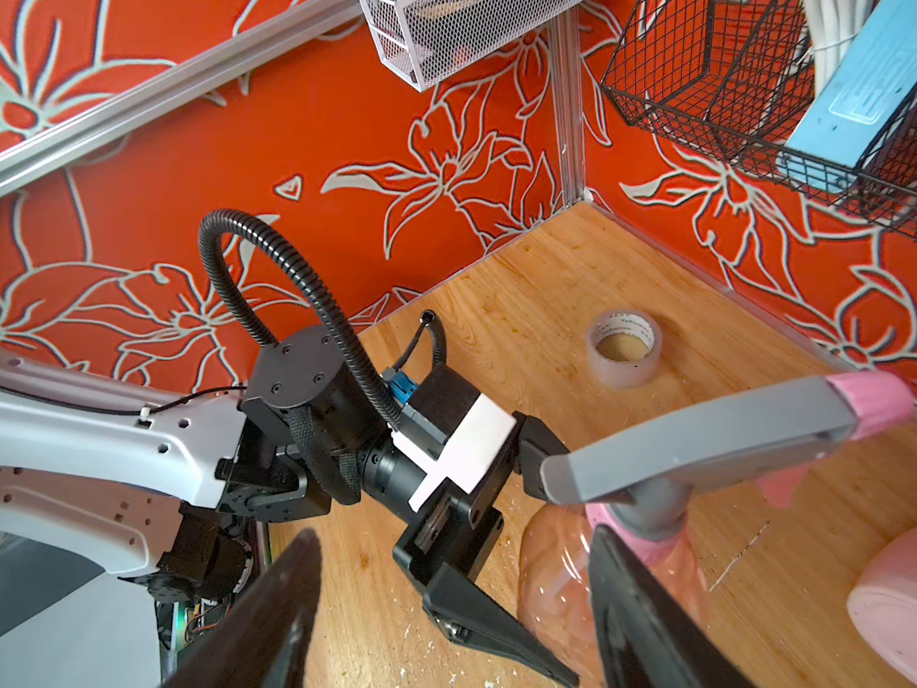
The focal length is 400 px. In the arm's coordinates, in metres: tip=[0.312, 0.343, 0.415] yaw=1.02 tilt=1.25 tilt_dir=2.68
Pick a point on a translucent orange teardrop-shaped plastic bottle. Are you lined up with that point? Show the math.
Translucent orange teardrop-shaped plastic bottle: pixel (555, 611)
Going straight down, the gripper lands at: (531, 644)
Error right in the picture ≈ 0.014 m
Error up in the picture ≈ 0.008 m
Picture right, in the arm's axes = (cos(yaw), sin(yaw)) = (cos(1.02), sin(1.02)) = (0.523, 0.852)
Picture up, in the arm's axes = (-sin(yaw), cos(yaw)) = (-0.852, 0.523)
Move = error right · picture right + error up · picture up = 0.014 · (0.523, 0.852) + 0.008 · (-0.852, 0.523) = (0.001, 0.016) m
Goal = tip + move = (0.312, 0.343) + (0.001, 0.016) = (0.313, 0.359) m
Length of the move = √(0.001² + 0.016²) = 0.016 m
Lined up (within 0.02 m)? 0.016 < 0.02, so yes
